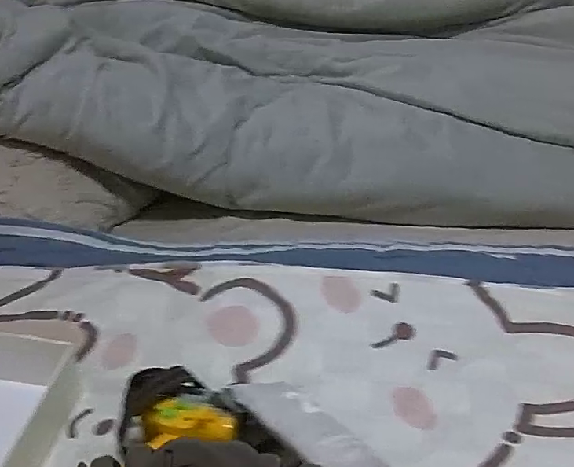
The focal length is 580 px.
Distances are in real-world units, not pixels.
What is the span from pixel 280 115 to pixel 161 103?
0.148 metres

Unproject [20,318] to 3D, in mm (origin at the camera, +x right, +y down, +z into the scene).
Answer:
(-264, 78, 538)

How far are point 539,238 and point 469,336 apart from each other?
24.2 centimetres

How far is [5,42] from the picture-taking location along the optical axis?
0.652 meters

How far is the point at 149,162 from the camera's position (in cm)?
69.4

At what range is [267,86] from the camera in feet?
2.529

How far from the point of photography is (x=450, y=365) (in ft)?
1.500

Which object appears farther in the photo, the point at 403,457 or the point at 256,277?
the point at 256,277

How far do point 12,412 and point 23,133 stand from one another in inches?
14.68

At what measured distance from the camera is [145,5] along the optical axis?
851 millimetres

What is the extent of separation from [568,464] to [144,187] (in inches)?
24.14

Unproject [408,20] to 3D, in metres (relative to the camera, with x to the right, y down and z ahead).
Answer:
(0.204, -0.355, 0.913)

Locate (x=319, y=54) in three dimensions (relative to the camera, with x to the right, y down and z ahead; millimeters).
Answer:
(50, -256, 810)

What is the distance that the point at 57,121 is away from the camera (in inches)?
26.30

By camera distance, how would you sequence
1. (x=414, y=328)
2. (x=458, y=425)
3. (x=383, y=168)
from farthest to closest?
(x=383, y=168), (x=414, y=328), (x=458, y=425)

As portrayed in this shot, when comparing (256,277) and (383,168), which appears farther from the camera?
(383,168)

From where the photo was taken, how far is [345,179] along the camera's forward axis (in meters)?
0.691

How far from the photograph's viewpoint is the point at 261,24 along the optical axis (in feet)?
2.928

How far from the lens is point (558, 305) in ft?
1.652

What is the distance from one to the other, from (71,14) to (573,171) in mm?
724

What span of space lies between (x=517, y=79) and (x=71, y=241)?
595 millimetres

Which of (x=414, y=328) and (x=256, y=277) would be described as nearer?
(x=414, y=328)

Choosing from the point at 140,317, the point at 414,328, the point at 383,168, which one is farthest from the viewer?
the point at 383,168
